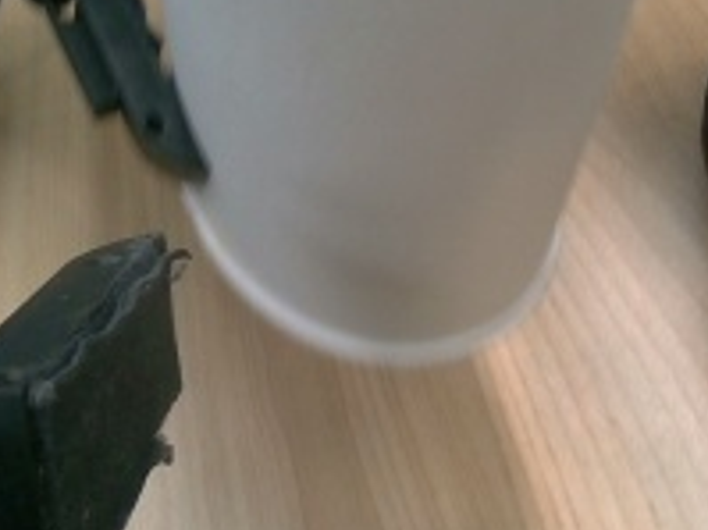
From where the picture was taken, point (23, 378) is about 0.067 meters away.
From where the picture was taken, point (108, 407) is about 0.077 meters away.
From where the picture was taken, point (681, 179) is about 0.252 meters away.
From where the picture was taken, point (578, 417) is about 0.217 meters away.
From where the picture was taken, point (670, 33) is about 0.291 meters away.
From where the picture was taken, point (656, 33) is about 0.293 meters away.
